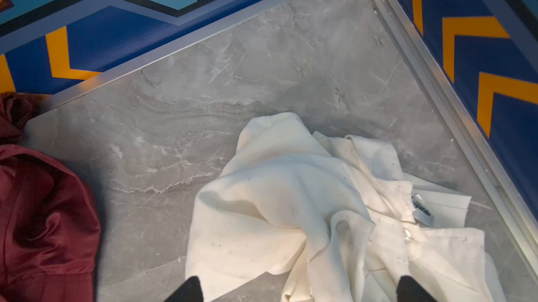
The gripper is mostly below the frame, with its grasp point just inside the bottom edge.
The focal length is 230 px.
To be level with the red cloth located at [43, 230], the gripper must still advance 5 inches.
For alignment with the red cloth located at [43, 230], the direction of travel is left.
